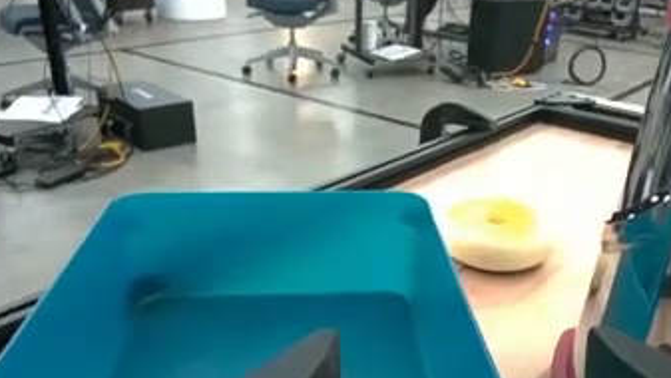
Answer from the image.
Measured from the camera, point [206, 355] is 13.9in away.
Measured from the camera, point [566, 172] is 24.1in away.
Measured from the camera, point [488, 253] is 17.0in away.
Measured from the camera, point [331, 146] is 127.4in away.
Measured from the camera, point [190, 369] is 13.5in away.
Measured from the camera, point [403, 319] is 15.1in away.
